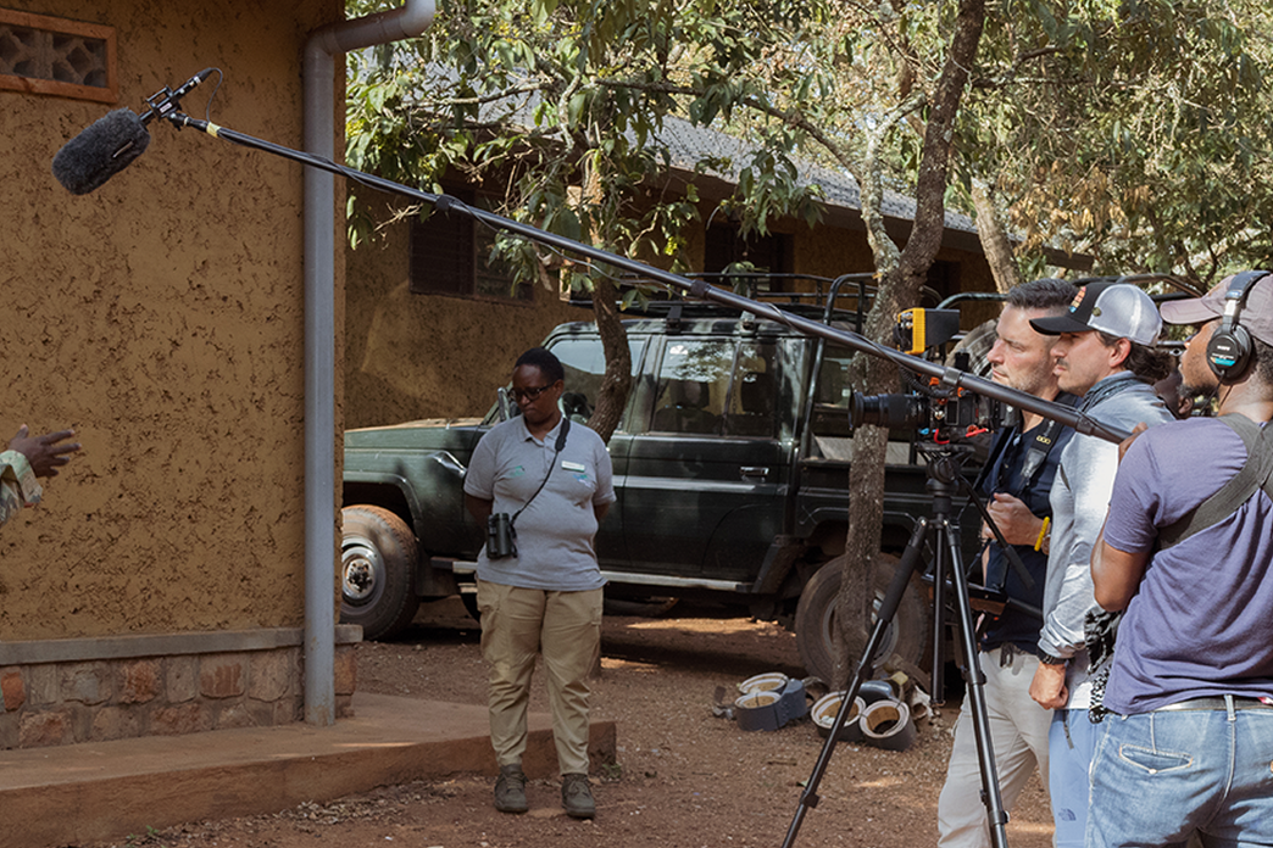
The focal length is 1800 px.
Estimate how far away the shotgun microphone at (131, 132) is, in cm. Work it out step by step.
Edge pixels: (59, 182), (212, 69)
True size across the view ≈ 42.8 cm
Size in pixels = √((212 - 59)² + (182 - 69)²) = 190 px
Distance from the camera = focal length × true size / size in pixels = 1800 × 42.8 / 190 = 405.5 cm
